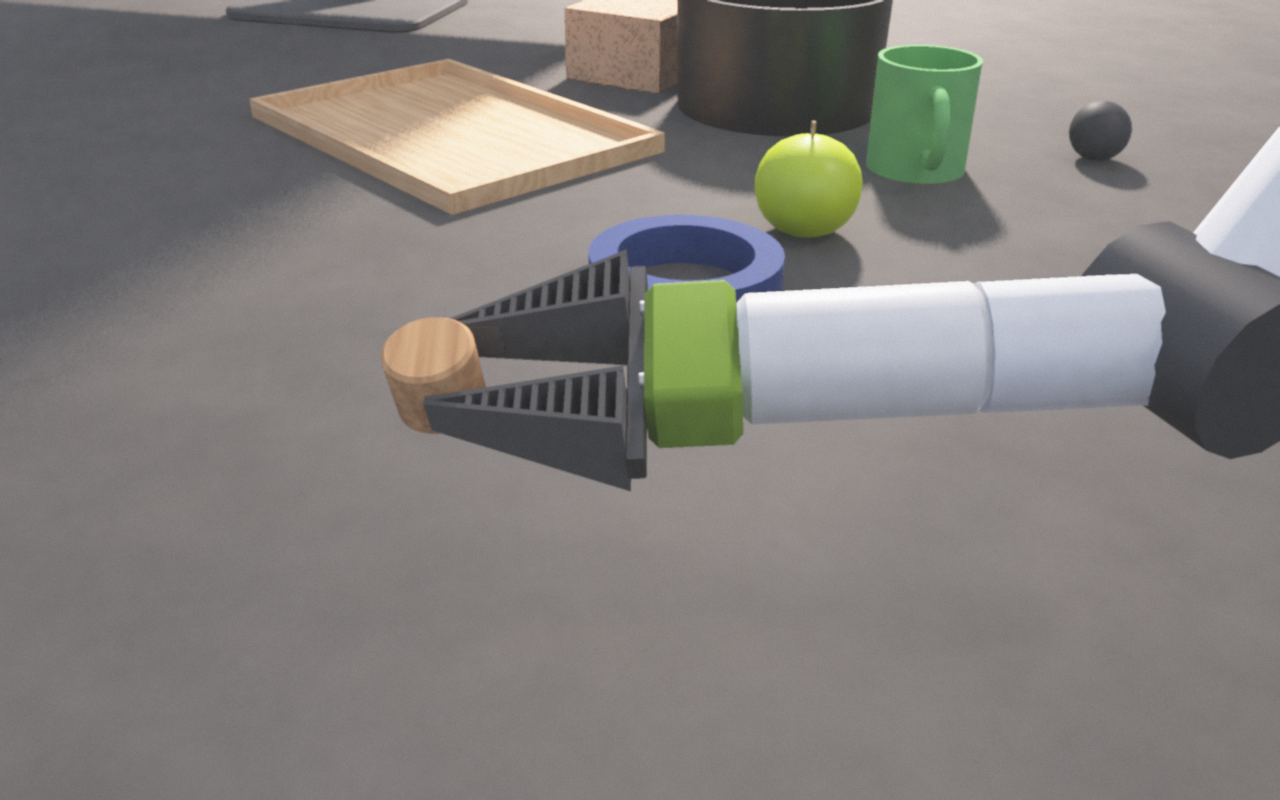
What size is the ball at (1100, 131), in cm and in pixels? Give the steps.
Real span ≈ 4.2 cm
Edge pixels: (1100, 100), (1100, 160)
Span in pixels = 160 − 100 = 60 px
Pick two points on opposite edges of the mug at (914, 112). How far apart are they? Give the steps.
Real span ≈ 6.8 cm
Edge pixels: (872, 108), (972, 119)
Span in pixels = √((972 − 872)² + (119 − 108)²) = 101 px
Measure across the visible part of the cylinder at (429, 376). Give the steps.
Real span ≈ 3.0 cm
Edge pixels: (390, 390), (478, 359)
Span in pixels = √((478 − 390)² + (390 − 359)²) = 93 px
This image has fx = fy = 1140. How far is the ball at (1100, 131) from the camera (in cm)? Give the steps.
Distance = focal length × real span ÷ span in pixels = 1140 × 4.2 ÷ 60 = 79.8 cm
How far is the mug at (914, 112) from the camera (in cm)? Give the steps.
Distance = focal length × real span ÷ span in pixels = 1140 × 6.8 ÷ 101 = 76.8 cm
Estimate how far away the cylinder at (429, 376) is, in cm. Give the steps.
Distance = focal length × real span ÷ span in pixels = 1140 × 3.0 ÷ 93 = 36.8 cm
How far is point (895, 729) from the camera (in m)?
0.365
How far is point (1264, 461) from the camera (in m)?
0.499
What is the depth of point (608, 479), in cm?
36.5
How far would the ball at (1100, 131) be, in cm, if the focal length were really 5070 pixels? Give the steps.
Distance = focal length × real span ÷ span in pixels = 5070 × 4.2 ÷ 60 = 354.9 cm
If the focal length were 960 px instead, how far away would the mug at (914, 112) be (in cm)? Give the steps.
Distance = focal length × real span ÷ span in pixels = 960 × 6.8 ÷ 101 = 64.6 cm
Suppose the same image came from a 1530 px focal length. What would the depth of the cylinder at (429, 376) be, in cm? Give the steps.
Distance = focal length × real span ÷ span in pixels = 1530 × 3.0 ÷ 93 = 49.4 cm
